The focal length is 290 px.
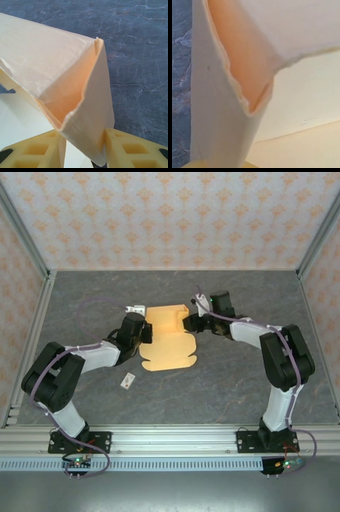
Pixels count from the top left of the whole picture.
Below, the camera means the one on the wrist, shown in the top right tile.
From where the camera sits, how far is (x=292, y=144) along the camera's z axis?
0.584 ft

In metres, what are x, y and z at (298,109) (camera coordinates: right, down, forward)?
(0.022, 0.013, 0.163)

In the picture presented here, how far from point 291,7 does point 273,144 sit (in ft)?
0.345

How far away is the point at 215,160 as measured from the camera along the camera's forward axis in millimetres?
80

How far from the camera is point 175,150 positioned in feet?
0.532

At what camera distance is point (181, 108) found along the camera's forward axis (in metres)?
0.173

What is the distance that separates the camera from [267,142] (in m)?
0.175

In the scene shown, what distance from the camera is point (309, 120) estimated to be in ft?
0.584

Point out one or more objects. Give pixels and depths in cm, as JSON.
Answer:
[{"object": "box", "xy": [338, 18], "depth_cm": 9.0}]

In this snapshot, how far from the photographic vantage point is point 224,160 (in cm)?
7.4

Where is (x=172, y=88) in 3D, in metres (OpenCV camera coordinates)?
(-0.052, 0.003, 0.177)

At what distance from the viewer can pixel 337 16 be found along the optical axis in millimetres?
91
